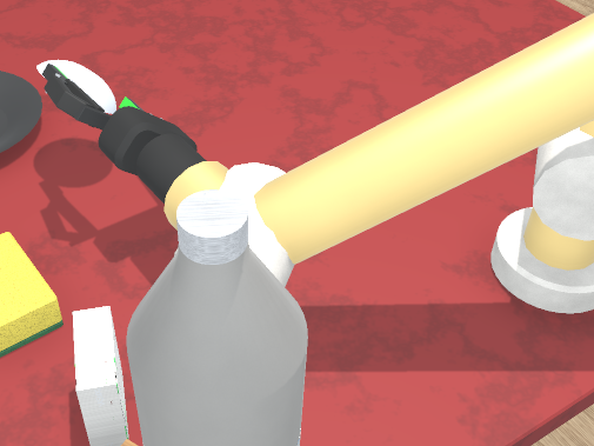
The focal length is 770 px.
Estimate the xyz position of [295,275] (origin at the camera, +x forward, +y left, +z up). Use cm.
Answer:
(72.2, 0.1, -5.0)

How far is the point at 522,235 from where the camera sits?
72.3 cm

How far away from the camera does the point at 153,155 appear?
0.65 meters

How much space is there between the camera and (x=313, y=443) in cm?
59.5

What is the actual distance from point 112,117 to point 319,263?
0.23 meters

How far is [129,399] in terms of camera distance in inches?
24.24

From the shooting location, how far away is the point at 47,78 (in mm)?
711

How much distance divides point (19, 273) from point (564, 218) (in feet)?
1.52

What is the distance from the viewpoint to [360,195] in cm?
55.1

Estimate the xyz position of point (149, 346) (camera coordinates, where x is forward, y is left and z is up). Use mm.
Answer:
(348, 67, -56)

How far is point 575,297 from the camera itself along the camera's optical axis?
68.2cm

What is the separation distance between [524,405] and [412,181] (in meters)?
0.22

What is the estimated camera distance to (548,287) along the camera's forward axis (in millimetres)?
681

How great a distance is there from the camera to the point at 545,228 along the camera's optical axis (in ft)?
2.23

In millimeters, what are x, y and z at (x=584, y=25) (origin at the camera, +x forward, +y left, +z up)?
(520, -193, 133)
